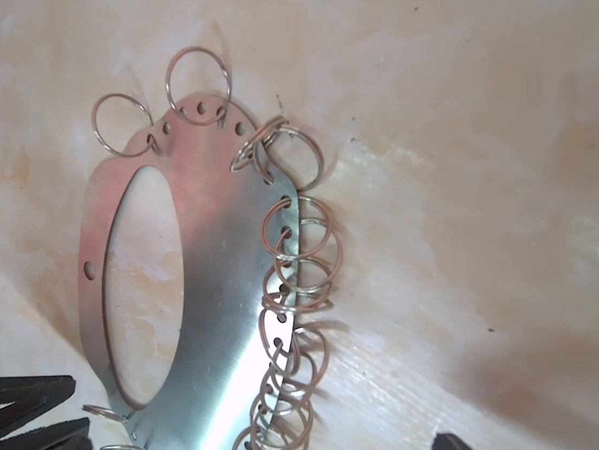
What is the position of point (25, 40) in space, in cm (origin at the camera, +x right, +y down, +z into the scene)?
(-13.5, -8.5, 16.9)

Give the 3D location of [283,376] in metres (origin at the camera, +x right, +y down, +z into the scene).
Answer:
(-0.007, 0.055, 0.136)

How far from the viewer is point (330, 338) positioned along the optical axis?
0.126 meters

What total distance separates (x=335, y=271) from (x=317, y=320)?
0.018 metres

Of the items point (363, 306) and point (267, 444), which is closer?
point (363, 306)

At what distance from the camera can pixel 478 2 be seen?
0.323 feet

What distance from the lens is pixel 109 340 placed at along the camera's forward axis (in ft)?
0.576

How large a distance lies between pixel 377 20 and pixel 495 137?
0.144 ft

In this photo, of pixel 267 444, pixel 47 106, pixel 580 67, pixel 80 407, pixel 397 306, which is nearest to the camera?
pixel 580 67

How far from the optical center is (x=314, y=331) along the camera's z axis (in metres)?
0.128

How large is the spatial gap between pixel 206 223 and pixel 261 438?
86 mm

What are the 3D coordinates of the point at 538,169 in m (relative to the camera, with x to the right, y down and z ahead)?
(0.059, -0.012, 0.098)

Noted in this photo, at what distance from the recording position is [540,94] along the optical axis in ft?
0.315

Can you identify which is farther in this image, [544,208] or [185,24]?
[185,24]

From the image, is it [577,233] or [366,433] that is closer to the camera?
[577,233]

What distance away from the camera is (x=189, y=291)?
0.488 feet

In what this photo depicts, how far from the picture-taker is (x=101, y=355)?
17.9 cm

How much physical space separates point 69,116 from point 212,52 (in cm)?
8.6

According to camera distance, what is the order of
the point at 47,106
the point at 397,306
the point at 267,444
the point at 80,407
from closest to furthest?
1. the point at 397,306
2. the point at 267,444
3. the point at 47,106
4. the point at 80,407

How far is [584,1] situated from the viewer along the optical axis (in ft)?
0.299

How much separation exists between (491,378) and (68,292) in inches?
7.74

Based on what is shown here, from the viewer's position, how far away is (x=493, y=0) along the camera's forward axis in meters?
0.097

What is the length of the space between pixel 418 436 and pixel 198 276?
0.096 metres
